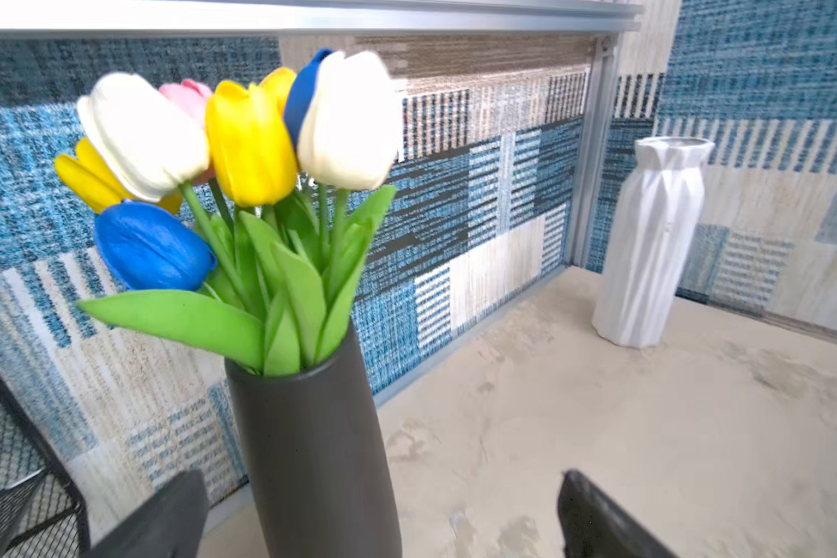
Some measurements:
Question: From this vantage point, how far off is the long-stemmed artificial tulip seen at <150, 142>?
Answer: approximately 5.1 inches

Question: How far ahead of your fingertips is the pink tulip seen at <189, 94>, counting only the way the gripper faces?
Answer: approximately 4.1 inches

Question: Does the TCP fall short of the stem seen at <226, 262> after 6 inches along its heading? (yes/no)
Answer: no

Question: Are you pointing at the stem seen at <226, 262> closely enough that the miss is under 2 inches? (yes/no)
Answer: no

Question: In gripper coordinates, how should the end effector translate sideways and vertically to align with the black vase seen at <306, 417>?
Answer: left: 1.3 inches, then down: 2.0 inches

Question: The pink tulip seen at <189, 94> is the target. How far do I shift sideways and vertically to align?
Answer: left: 2.9 inches, then up: 3.3 inches

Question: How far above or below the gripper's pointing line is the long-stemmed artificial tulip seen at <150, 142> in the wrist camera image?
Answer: up: 2.8 inches

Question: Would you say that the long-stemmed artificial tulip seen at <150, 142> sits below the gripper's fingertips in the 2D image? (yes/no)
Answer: no

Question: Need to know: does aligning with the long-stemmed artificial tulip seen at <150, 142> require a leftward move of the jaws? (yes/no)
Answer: yes

